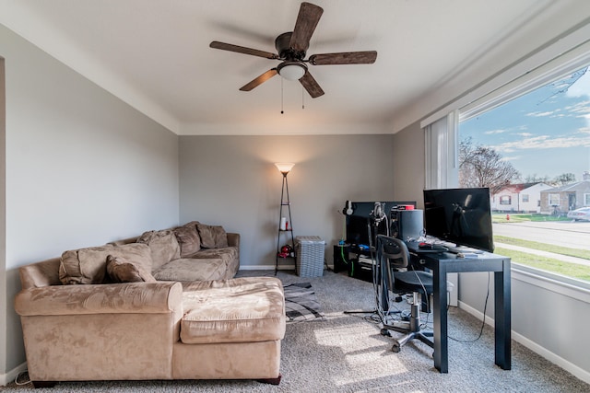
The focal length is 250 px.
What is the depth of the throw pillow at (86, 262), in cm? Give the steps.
Endpoints: (59, 264), (106, 264)
Actual size: about 34.3 cm
Size in pixels = 106 - 59 = 47 px
Depth = focal length * actual size / size in pixels = 250 * 34.3 / 47 = 182.4 cm
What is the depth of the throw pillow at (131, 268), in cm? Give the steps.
Endpoints: (106, 268), (151, 268)
Actual size: about 32.7 cm
Size in pixels = 151 - 106 = 45 px
Depth = focal length * actual size / size in pixels = 250 * 32.7 / 45 = 181.7 cm
